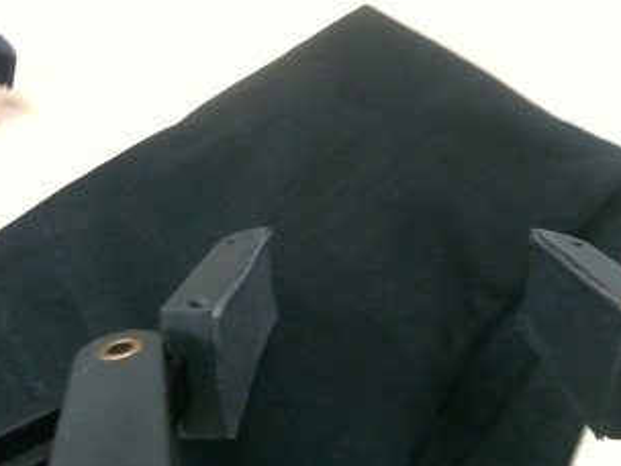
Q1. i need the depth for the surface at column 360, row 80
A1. About 0.197 m.

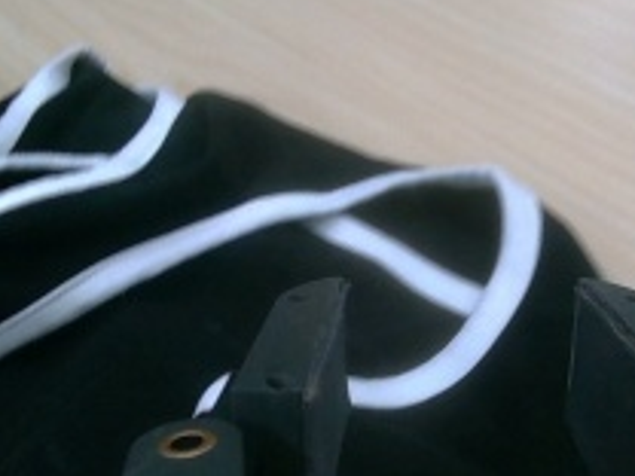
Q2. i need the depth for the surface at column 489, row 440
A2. About 0.163 m.

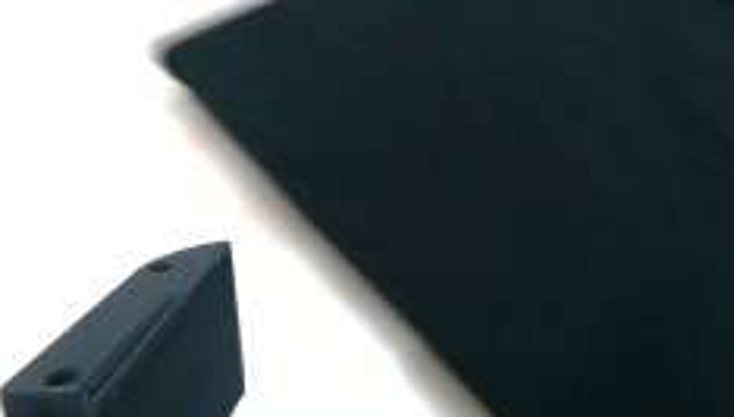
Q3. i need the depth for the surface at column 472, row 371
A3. About 0.137 m.

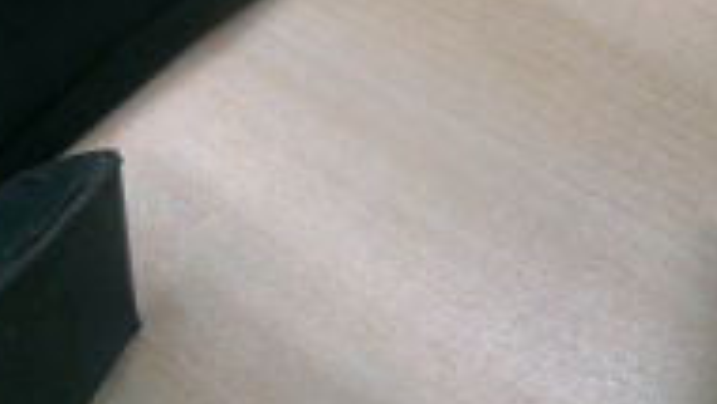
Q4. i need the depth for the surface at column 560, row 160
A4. About 0.118 m.

